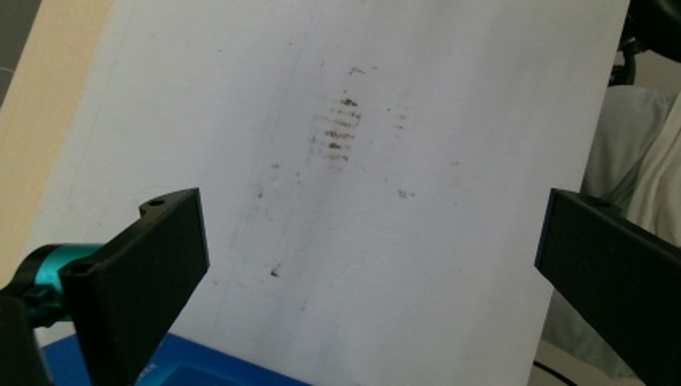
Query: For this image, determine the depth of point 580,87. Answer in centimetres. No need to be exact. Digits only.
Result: 34
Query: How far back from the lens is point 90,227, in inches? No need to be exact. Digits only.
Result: 13
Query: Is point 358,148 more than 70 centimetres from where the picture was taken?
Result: nope
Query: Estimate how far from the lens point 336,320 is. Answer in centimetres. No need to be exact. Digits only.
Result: 33
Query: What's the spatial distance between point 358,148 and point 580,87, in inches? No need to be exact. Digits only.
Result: 9
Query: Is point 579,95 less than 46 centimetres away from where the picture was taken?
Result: yep
